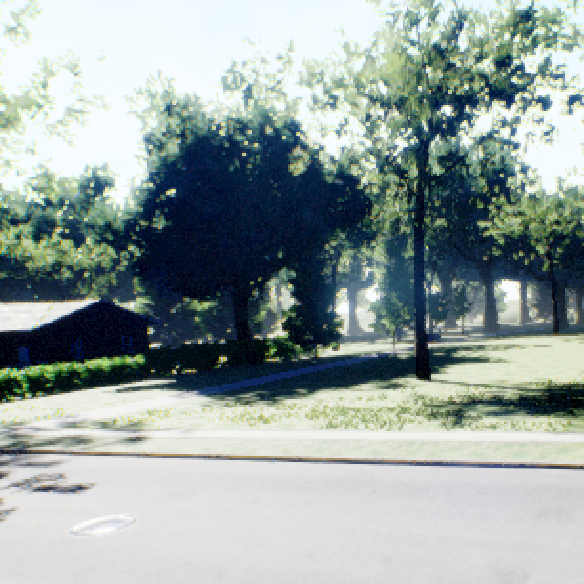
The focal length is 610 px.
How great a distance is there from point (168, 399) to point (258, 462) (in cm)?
1877

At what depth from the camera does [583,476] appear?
11.2 metres

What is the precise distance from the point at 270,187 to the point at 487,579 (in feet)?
164

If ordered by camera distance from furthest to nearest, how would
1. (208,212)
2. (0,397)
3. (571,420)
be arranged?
(208,212) → (0,397) → (571,420)

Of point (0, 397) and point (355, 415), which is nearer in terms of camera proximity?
point (355, 415)

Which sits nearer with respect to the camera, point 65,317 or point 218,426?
point 218,426

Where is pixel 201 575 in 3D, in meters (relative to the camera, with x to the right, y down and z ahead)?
(-1.28, 4.11, 8.77)

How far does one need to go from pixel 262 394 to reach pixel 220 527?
2175 cm

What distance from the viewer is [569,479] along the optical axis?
1105 centimetres

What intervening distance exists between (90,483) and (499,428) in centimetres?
1096

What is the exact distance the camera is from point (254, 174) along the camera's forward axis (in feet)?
177

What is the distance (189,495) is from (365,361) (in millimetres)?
38478

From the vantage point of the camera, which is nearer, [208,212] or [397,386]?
[397,386]

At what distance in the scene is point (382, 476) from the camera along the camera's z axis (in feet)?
43.0

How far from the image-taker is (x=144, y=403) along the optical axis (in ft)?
108

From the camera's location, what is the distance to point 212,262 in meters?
52.5

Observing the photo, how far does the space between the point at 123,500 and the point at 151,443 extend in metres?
6.42

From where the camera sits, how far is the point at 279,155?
182 ft

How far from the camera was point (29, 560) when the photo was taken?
10480 mm

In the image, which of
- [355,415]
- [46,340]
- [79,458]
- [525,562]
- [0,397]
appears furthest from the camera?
[46,340]

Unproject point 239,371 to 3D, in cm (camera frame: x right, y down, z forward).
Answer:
(-401, 682, 5195)

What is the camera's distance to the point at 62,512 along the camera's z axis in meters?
13.2

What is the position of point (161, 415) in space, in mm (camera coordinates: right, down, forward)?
(-5462, 5521, 27746)
